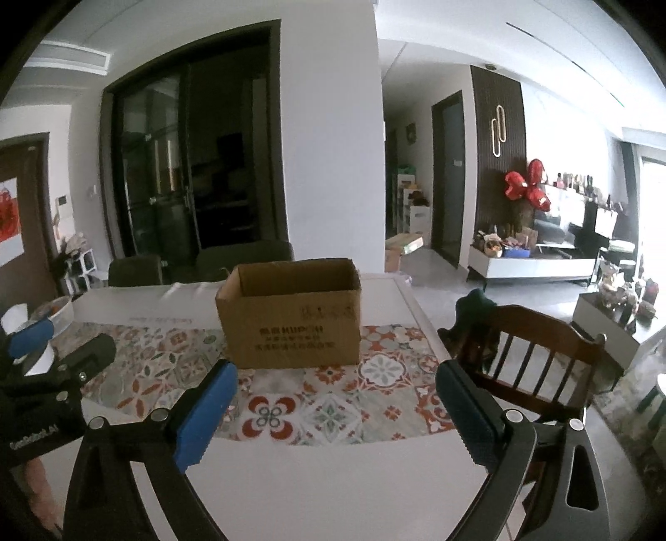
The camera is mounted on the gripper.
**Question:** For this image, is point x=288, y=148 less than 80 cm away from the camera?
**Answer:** no

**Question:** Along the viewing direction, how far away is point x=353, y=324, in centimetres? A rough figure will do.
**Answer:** approximately 40 cm

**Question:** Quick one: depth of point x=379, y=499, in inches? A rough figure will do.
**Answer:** approximately 9 in

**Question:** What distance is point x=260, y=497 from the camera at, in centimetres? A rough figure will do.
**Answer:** approximately 22 cm

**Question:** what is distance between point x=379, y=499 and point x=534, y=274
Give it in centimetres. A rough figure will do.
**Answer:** approximately 273 cm

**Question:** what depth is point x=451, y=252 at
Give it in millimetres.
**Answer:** approximately 3033 mm

